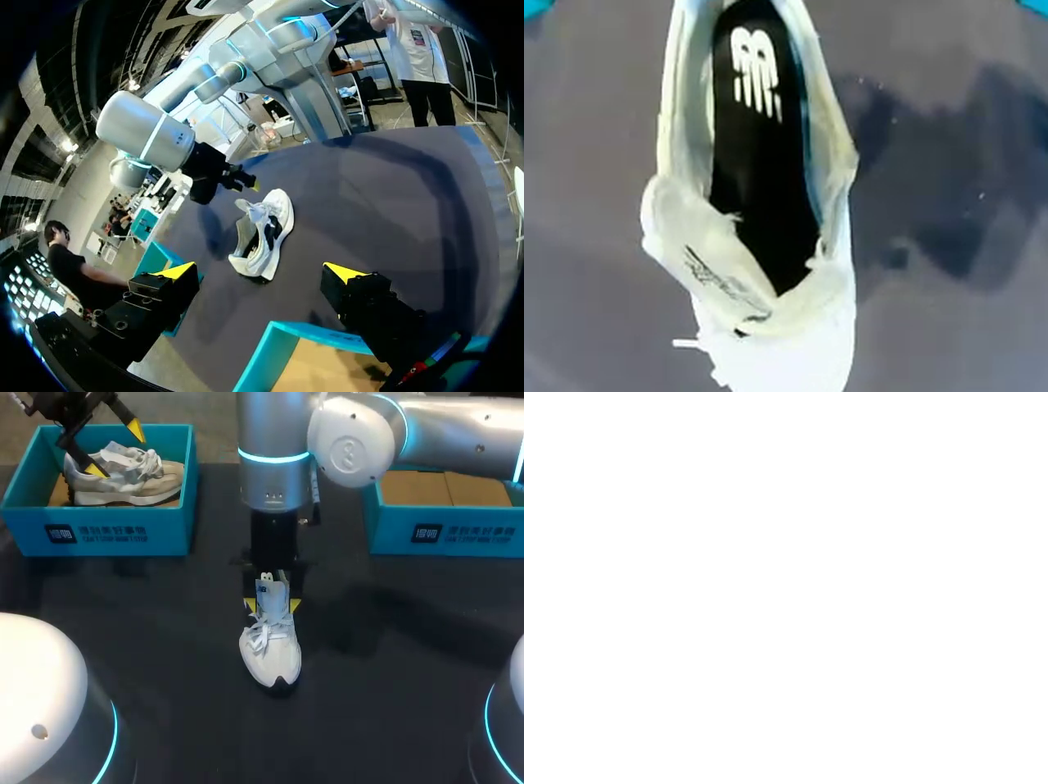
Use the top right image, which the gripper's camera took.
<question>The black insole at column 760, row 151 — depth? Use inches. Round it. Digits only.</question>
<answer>8</answer>
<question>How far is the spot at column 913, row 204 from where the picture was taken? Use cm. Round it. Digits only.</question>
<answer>24</answer>
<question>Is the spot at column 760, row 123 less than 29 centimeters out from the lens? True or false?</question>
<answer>true</answer>
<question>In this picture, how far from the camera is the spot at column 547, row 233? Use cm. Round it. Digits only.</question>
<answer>23</answer>
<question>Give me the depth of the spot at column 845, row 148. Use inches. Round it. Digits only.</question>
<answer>5</answer>
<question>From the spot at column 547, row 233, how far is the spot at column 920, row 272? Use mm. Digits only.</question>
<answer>298</answer>
